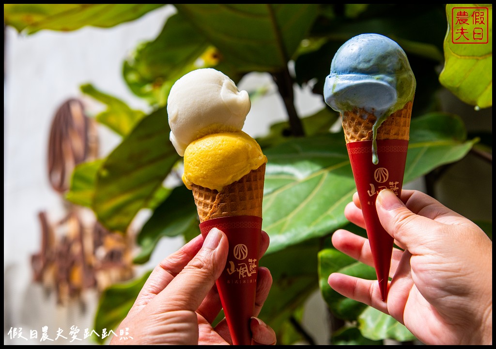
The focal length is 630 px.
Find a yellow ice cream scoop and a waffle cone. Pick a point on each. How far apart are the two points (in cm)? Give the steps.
Yellow ice cream scoop: at (221, 159), depth: about 41.4 cm
Waffle cone: at (231, 198), depth: about 42.9 cm
Gap across the image: about 2.7 cm
Depth gap = 42.9 - 41.4 = 1.5 cm
Total distance = sqrt(gap across the image^2 + depth gap^2) = sqrt(2.7^2 + 1.5^2) = 3.1 cm
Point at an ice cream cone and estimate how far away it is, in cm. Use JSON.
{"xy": [378, 174], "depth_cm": 43.5}
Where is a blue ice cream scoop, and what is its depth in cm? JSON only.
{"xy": [369, 77], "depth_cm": 40.9}
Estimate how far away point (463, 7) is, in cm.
48.7
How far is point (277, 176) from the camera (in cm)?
55.3
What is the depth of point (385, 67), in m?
0.411
